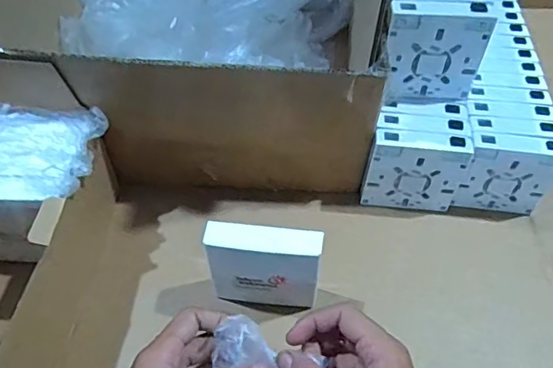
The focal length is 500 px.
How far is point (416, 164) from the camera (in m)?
0.46
